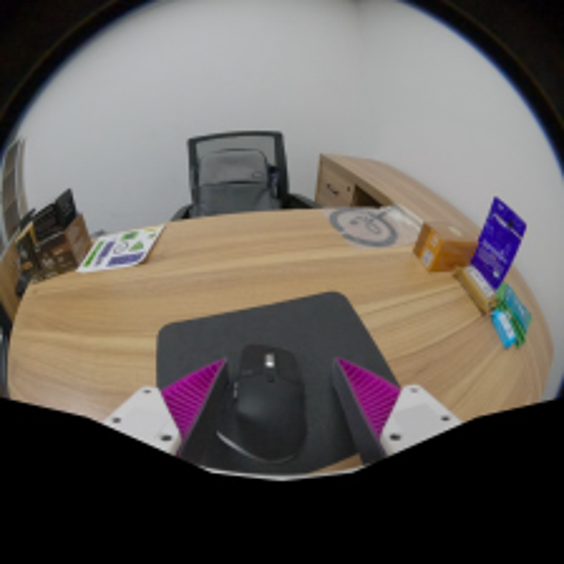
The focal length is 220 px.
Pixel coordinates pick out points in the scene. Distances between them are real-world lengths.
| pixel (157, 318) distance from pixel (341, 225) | 39 cm |
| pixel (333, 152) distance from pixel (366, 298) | 150 cm |
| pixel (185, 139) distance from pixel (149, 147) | 27 cm |
